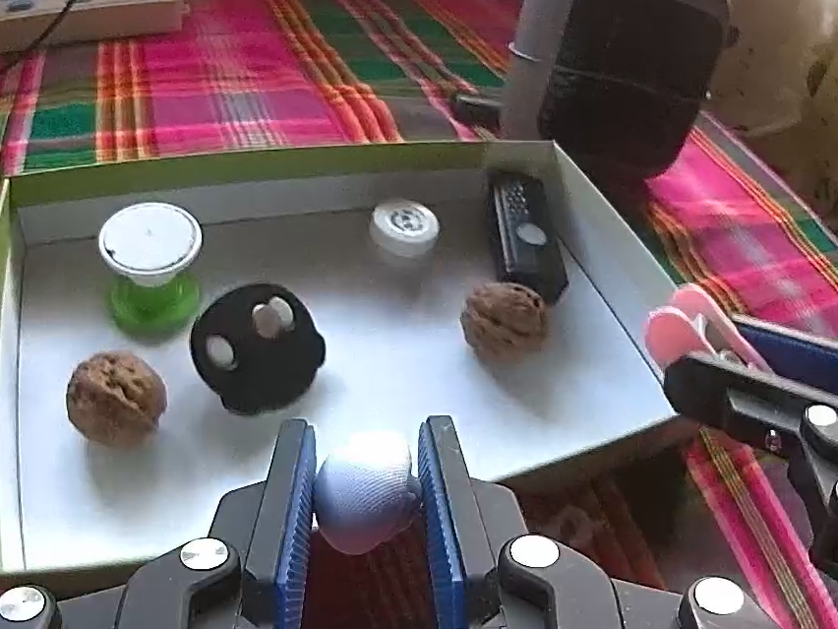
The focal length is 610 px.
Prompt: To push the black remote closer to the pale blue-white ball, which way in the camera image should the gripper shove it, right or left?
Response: left

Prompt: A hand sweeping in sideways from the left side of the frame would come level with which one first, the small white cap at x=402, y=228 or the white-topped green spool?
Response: the white-topped green spool

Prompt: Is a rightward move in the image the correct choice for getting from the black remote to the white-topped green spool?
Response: no

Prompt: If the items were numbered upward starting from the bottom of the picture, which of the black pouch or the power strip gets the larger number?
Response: the power strip

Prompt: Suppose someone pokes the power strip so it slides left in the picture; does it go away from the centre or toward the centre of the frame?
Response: away from the centre

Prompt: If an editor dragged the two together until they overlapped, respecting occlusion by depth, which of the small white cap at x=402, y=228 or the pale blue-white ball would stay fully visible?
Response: the pale blue-white ball

